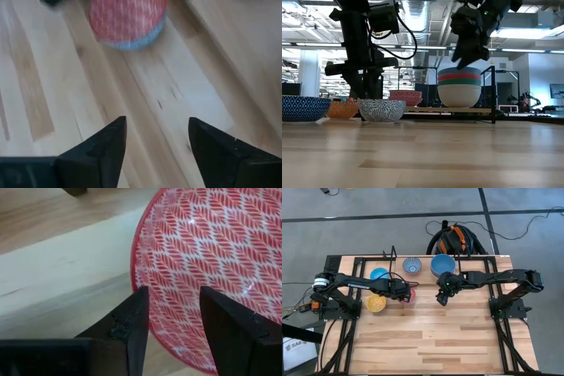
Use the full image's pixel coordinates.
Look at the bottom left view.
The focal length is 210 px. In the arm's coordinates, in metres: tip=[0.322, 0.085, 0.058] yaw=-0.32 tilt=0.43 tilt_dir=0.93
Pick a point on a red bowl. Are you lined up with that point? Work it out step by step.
Red bowl: at (251, 243)
Going straight down, the gripper lands at: (165, 292)
Offset right in the picture ≈ 0.057 m
Offset up in the picture ≈ 0.031 m
Picture right, in the arm's axes = (cos(yaw), sin(yaw)) = (cos(-0.32), sin(-0.32)) = (0.949, -0.315)
Picture up, in the arm's axes = (-sin(yaw), cos(yaw)) = (0.315, 0.949)
Move = offset right × picture right + offset up × picture up = 0.057 × (0.949, -0.315) + 0.031 × (0.315, 0.949) = (0.064, 0.011) m
Goal = tip + move = (0.322, 0.085) + (0.064, 0.011) = (0.386, 0.096) m
Distance to move = √(0.064² + 0.011²) = 0.065 m
Lined up (within 0.02 m)? 0.065 ≥ 0.02, so no
